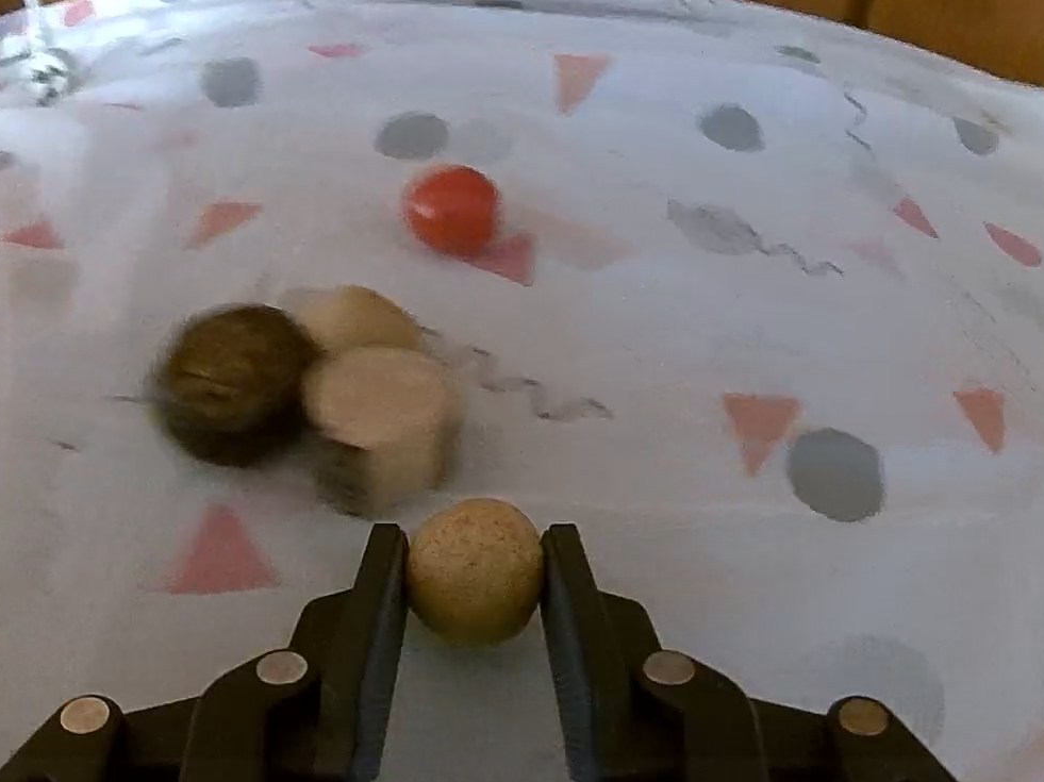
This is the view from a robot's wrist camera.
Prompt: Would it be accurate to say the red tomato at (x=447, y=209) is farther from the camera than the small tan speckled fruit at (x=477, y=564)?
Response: yes

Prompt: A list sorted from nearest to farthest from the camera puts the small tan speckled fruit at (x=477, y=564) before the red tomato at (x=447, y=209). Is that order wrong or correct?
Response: correct

